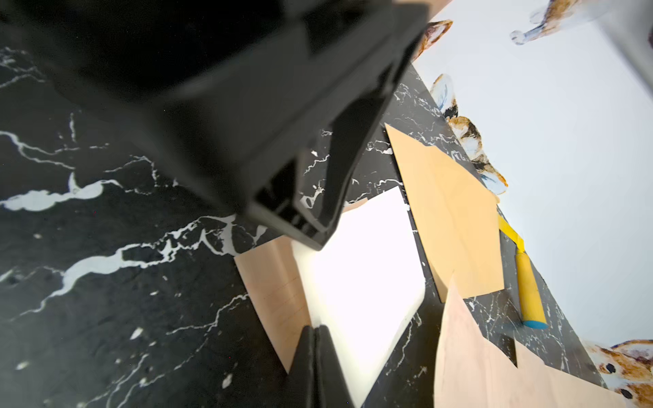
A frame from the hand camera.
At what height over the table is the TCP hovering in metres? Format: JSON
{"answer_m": 0.041}
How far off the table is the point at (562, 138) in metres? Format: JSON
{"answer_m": 0.138}
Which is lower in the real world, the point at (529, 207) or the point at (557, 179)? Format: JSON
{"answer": "point at (529, 207)"}
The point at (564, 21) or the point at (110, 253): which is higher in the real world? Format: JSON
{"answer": "point at (564, 21)"}
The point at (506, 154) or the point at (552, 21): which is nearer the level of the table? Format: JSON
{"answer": "point at (506, 154)"}
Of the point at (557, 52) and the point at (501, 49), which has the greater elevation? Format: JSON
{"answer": "point at (557, 52)"}
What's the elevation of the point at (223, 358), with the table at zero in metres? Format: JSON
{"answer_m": 0.000}
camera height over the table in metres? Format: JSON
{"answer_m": 0.128}
